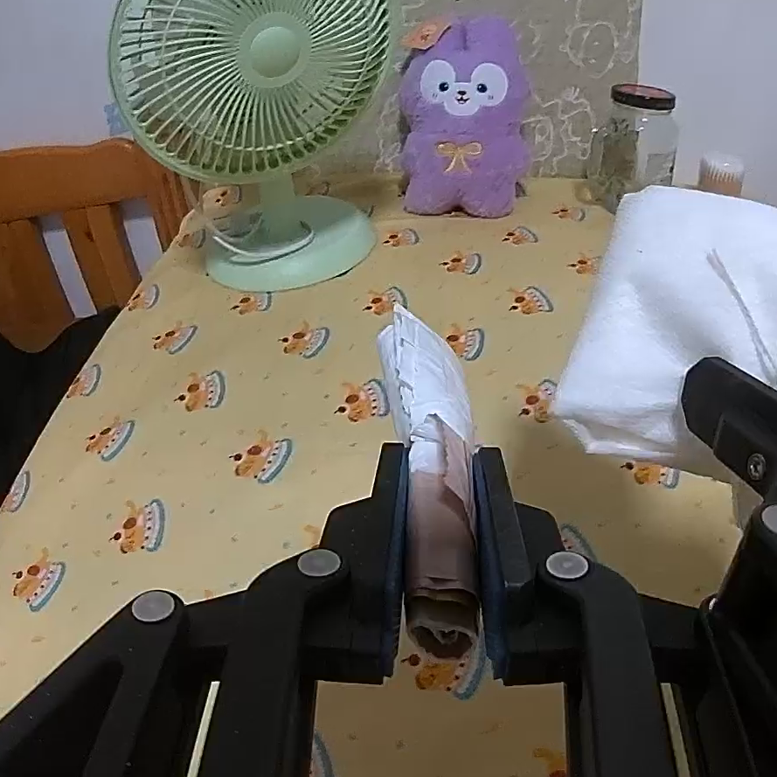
<question>Once the photo is flipped top to bottom, which side of the frame holds the white cloth seen at (678,260), right or left?</question>
<answer>right</answer>
<question>In a horizontally flipped copy of this image, which side of the green fan would the purple plush be on, right or left?</question>
<answer>left</answer>
<question>Picture this frame reflected across its horizontal center line. On which side of the purple plush, right or left, does the green fan land?</question>
<answer>left</answer>
<question>To make 'the purple plush is ___ the camera than the green fan' true, which would you put in the blank, farther from or closer to?</question>
<answer>farther from</answer>
